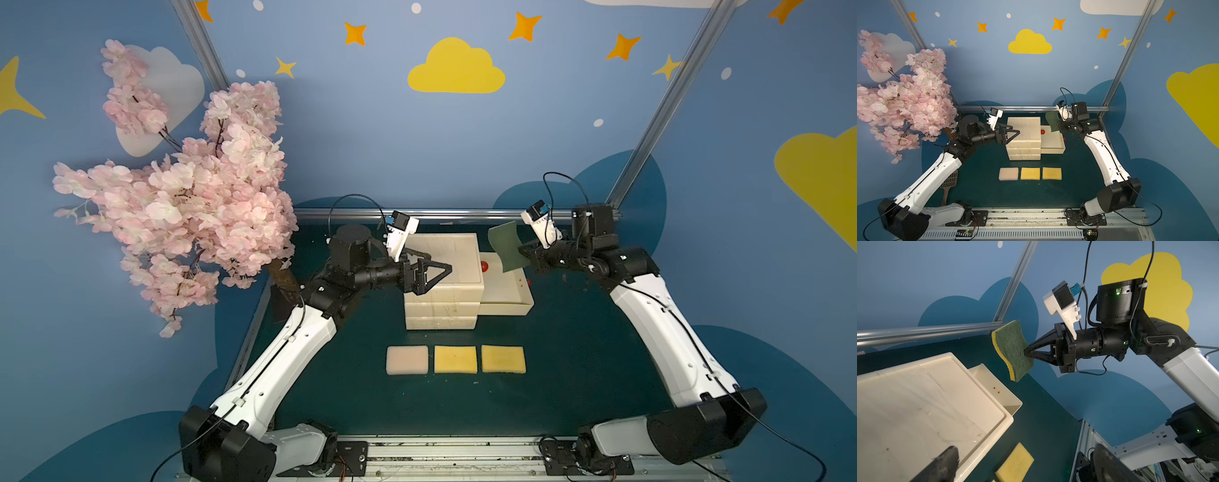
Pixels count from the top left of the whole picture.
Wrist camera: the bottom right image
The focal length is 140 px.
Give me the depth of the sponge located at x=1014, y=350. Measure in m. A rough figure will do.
0.29 m.

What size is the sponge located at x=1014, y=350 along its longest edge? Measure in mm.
109 mm.

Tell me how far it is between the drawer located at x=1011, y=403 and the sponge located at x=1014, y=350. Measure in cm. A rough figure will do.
21 cm.

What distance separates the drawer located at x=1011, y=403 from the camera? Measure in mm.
444 mm.

